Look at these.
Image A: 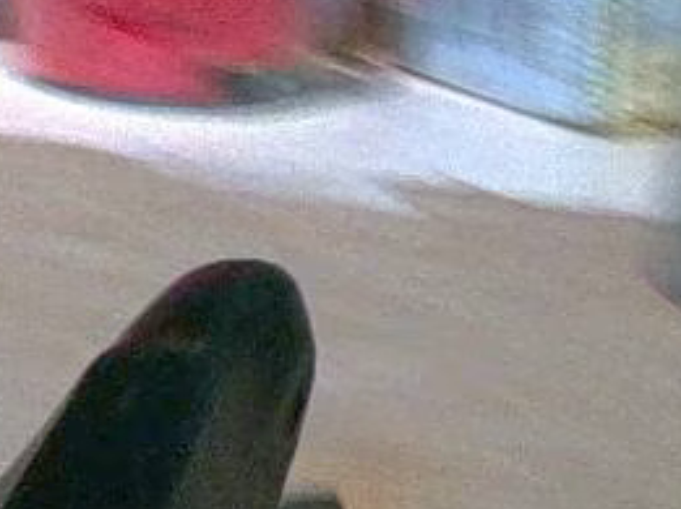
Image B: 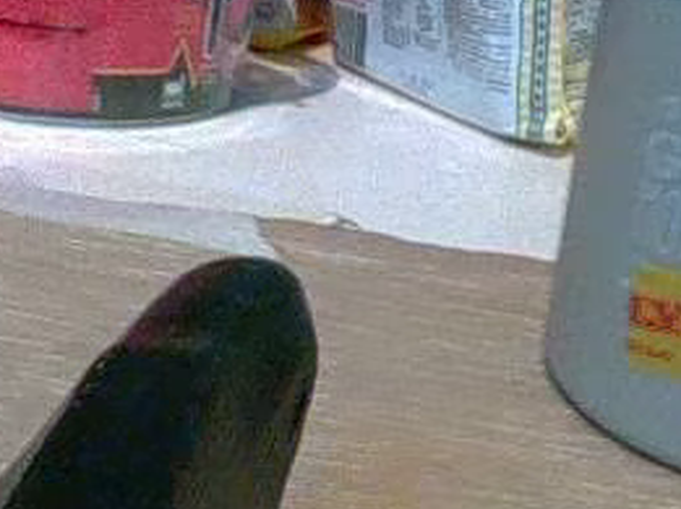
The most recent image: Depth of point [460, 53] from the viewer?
The depth is 35.3 centimeters.
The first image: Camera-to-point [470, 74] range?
That's 41.5 centimeters.
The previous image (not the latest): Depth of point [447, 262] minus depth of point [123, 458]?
Point [447, 262] is 16.3 centimeters farther back.
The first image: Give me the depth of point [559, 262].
Its depth is about 23.8 centimeters.
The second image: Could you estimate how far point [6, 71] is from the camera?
I'd say 30.7 centimeters.
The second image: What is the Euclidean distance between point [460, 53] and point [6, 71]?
They're about 14.0 centimeters apart.
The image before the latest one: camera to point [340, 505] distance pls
Somewhere near 14.2 centimeters.
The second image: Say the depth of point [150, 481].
It's roughly 6.8 centimeters from the lens.
